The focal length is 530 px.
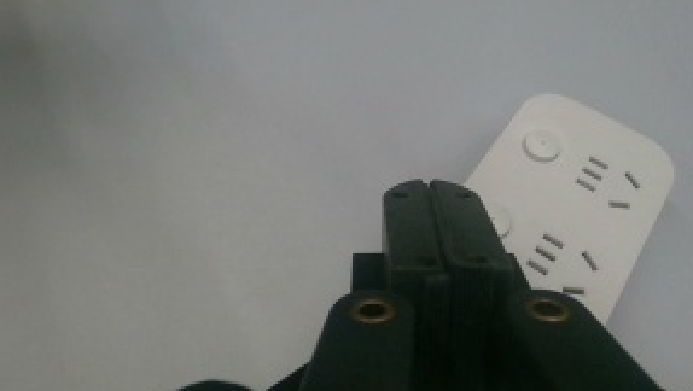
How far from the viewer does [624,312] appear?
0.682 ft

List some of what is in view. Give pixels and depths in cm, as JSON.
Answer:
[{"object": "strip", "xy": [571, 208], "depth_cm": 19.5}]

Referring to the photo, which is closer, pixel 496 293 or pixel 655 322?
pixel 496 293

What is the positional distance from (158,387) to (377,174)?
12.4cm

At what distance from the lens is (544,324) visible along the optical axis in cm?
6.6

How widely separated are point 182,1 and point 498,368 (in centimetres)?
28.7

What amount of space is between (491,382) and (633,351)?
0.158 m

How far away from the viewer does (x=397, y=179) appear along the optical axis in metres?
0.239

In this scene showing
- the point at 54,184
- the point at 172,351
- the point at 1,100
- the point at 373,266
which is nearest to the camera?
the point at 373,266

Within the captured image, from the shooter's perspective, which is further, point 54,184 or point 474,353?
point 54,184

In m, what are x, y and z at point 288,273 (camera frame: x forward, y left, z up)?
(0.216, 0.023, -0.032)

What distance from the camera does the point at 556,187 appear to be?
20.0 centimetres

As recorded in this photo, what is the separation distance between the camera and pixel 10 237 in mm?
224

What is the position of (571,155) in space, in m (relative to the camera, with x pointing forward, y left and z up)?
(0.207, -0.090, 0.016)

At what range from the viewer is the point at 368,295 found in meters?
0.072

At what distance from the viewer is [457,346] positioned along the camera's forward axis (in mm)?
75

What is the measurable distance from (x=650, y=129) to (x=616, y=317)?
0.104 meters

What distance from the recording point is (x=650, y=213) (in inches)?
7.62
